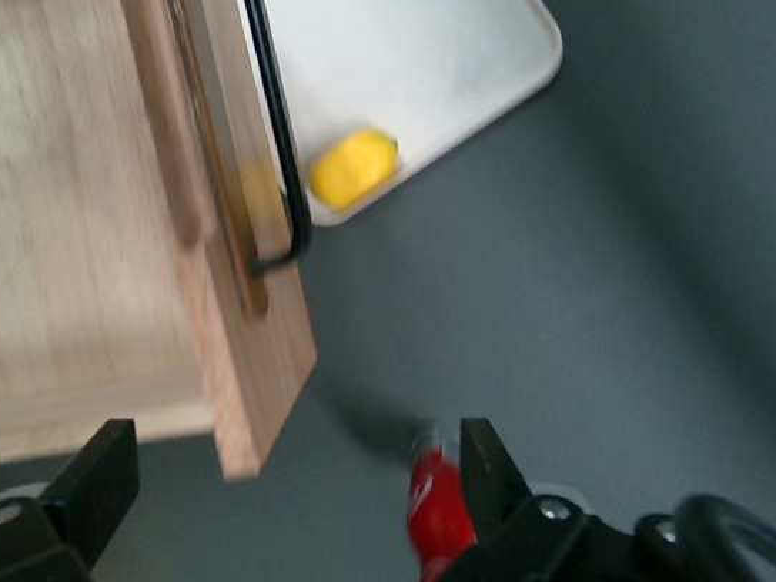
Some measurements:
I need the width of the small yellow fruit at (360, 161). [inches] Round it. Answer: About 2 inches across.
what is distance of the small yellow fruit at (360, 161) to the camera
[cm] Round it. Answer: 45 centimetres or so.
